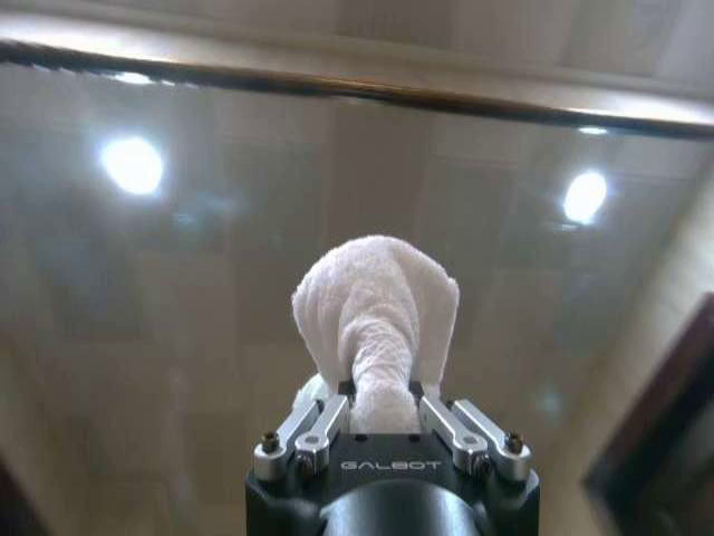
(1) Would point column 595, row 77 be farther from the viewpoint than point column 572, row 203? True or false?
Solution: false
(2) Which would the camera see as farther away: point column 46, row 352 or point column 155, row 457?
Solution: I think point column 155, row 457.
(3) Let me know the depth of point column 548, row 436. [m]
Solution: 1.525 metres, roughly.
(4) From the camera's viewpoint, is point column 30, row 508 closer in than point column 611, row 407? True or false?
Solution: true
